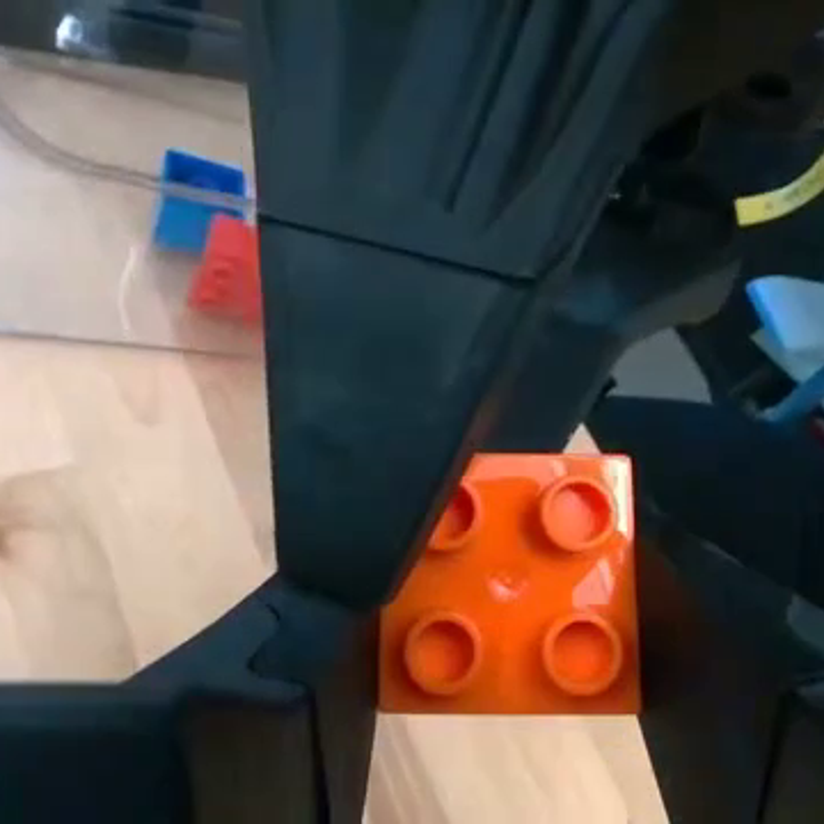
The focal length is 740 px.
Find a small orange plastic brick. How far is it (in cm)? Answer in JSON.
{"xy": [509, 630], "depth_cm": 9.0}
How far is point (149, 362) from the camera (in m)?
0.273
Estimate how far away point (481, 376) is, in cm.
7.1
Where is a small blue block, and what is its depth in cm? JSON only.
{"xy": [184, 216], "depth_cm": 29.6}
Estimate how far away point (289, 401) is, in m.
0.076
